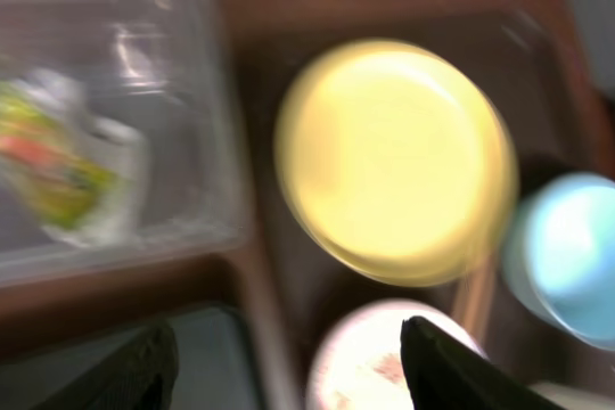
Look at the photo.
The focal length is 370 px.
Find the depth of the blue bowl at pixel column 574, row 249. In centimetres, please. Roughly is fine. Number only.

31

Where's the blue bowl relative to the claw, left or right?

right

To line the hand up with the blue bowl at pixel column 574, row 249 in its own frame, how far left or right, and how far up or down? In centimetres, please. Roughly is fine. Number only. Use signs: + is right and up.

(25, -10)

